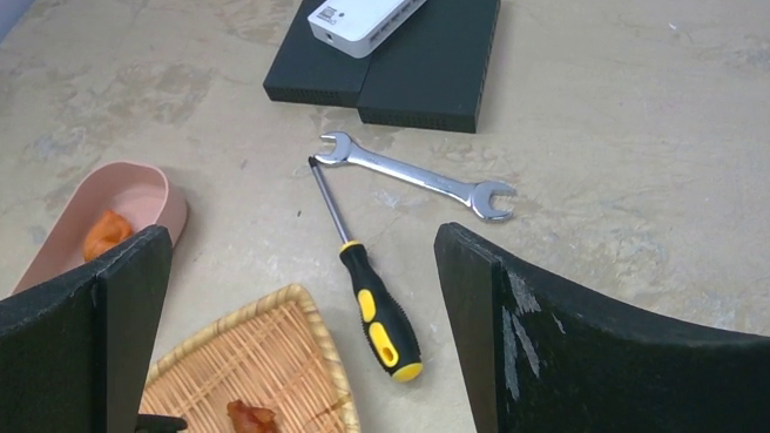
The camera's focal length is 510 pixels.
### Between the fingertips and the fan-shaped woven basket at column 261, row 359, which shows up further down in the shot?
The fan-shaped woven basket at column 261, row 359

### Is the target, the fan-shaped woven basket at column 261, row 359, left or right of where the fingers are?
Left

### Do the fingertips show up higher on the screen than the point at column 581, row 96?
No

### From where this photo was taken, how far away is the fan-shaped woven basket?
0.348 meters

